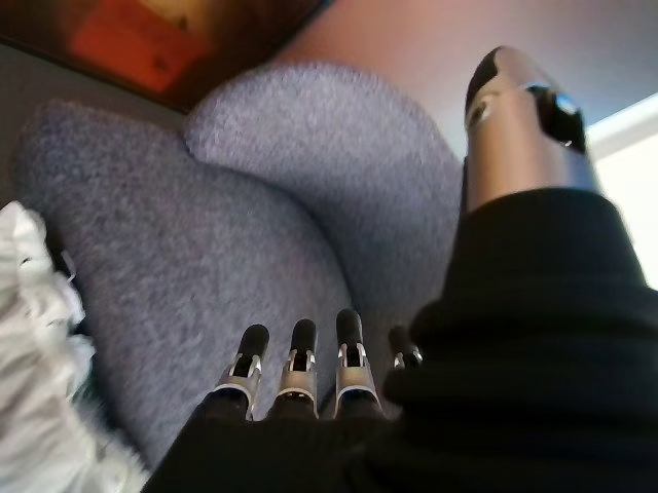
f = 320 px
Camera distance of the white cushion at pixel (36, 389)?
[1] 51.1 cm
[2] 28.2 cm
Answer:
2
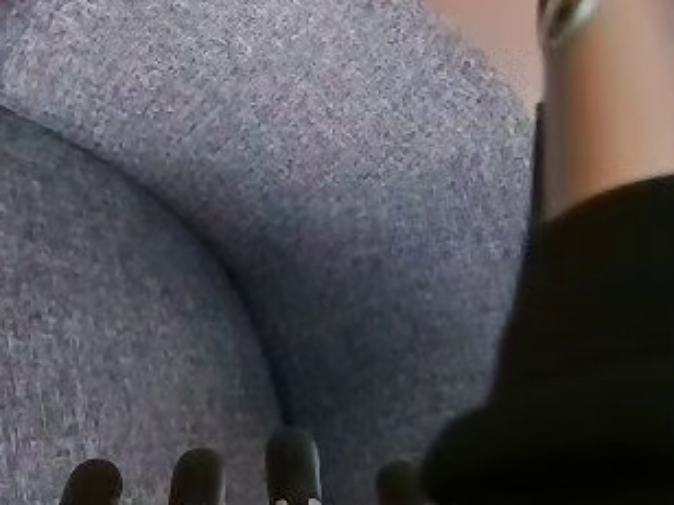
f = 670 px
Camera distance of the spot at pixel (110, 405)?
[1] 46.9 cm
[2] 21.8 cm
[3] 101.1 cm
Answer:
1
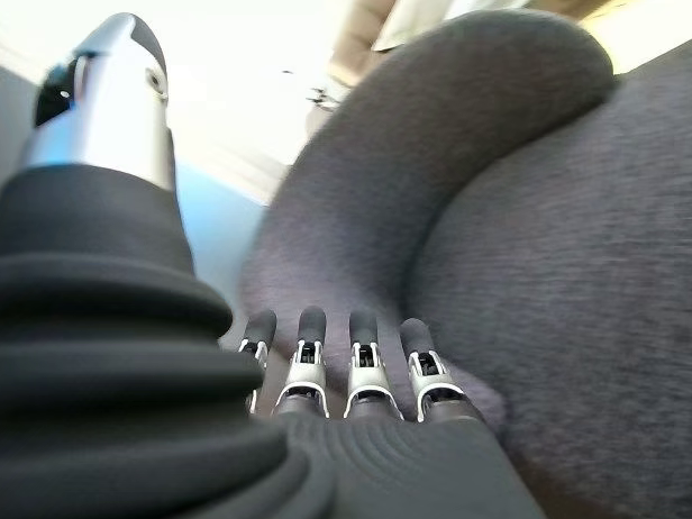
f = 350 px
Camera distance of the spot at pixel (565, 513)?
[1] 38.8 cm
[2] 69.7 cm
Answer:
1
